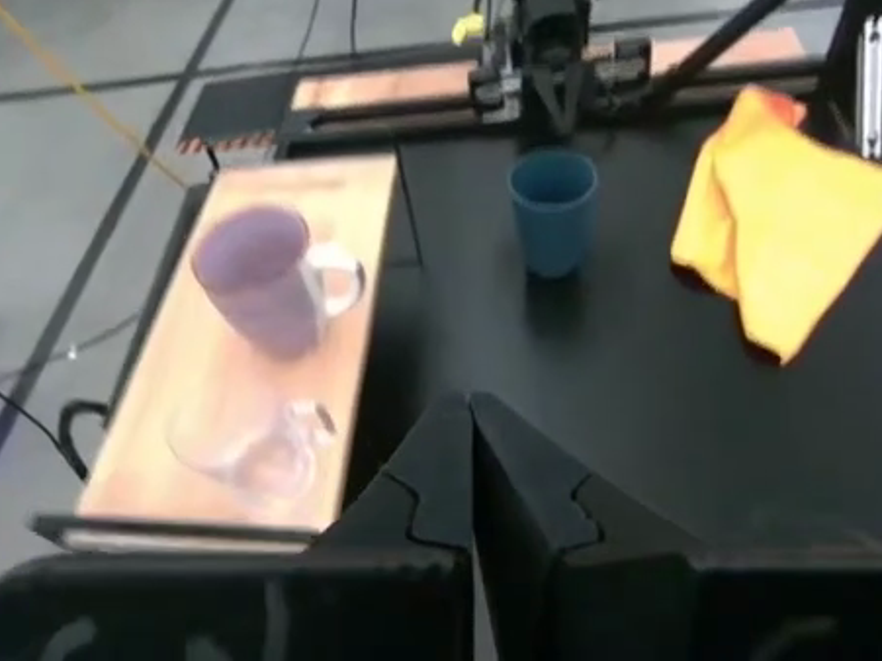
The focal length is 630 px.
The blue cup: which way does the small handle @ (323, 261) have to move to get there, right or left?
Answer:
Right
Does the blue cup have a width below 49 millimeters? True or false?
Answer:
False
